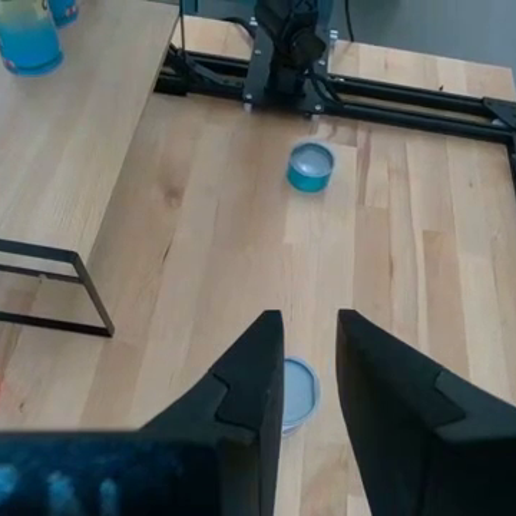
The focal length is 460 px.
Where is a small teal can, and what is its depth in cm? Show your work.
Position in the image: (311, 162)
Edge pixels: (305, 191), (315, 142)
Apparent span = sqrt((315 - 305)**2 + (191 - 142)**2) = 50 px
Real span ~ 7.3 cm
Distance from the camera = focal length * real span / apparent span = 460 * 7.3 / 50 = 67.2 cm
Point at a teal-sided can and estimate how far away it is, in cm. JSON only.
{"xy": [27, 22], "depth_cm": 46.7}
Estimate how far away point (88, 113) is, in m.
0.49
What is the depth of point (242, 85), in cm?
72.3
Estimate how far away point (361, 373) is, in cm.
8.5
